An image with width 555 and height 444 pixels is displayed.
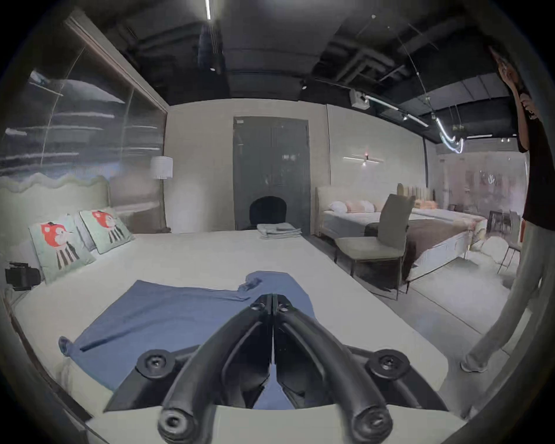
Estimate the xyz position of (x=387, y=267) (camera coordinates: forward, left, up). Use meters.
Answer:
(1.371, -1.083, -0.442)

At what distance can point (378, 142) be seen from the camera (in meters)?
3.253

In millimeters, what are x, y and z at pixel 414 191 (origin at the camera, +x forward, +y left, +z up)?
(3520, -3753, 853)

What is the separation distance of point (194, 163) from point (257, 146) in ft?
3.949

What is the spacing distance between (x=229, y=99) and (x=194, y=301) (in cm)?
348.4

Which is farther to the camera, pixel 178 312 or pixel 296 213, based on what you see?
pixel 296 213

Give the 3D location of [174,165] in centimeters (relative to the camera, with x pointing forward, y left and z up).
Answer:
(262.7, 193.9, 107.2)

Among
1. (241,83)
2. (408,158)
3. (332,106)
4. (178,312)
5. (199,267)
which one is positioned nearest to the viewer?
(178,312)

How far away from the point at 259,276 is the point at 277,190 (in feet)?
8.569

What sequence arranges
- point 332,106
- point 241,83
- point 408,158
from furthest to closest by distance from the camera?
point 408,158
point 332,106
point 241,83

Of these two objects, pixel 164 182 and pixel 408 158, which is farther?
pixel 408 158

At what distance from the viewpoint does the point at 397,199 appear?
3.802ft

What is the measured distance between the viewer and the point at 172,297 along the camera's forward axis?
1.427 ft

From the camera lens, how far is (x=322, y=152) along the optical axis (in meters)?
3.088

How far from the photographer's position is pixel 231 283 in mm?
572

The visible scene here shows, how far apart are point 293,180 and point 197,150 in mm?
1909

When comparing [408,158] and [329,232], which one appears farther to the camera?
[408,158]

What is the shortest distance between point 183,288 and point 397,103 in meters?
4.649

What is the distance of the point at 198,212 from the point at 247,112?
2.123 m

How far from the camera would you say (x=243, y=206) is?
3008 millimetres

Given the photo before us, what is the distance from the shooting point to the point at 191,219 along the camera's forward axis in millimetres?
2838

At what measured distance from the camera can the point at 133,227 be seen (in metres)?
1.722

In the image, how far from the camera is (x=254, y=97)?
8.741 feet
